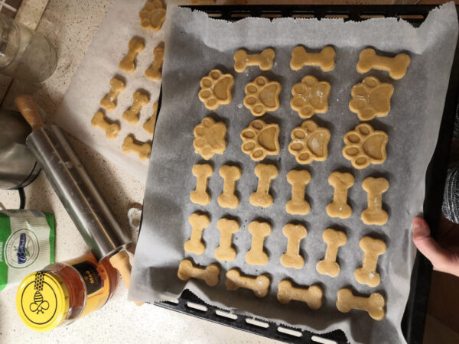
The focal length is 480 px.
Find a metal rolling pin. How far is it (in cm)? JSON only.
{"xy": [76, 189], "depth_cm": 74.1}
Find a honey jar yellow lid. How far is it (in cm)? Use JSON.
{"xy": [42, 301], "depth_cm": 64.9}
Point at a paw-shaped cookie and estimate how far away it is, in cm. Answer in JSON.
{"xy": [371, 98], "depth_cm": 63.3}
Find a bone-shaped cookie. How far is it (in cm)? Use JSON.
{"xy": [383, 63], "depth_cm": 62.4}
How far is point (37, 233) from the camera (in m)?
0.76
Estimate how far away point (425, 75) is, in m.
0.61
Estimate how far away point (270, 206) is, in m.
0.67
